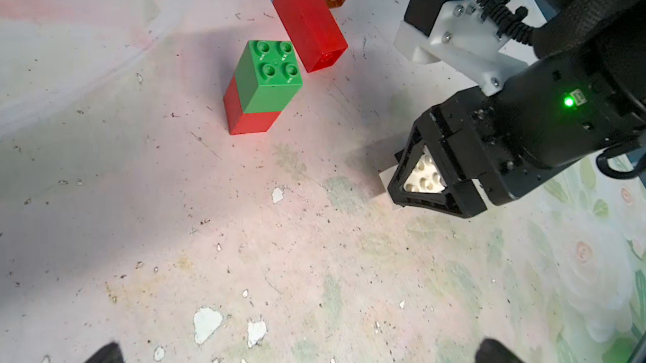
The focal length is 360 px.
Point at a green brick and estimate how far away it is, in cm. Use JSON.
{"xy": [267, 74], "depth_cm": 22.4}
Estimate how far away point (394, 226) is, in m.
0.320
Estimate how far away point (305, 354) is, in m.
0.256
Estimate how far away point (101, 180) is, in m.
0.240
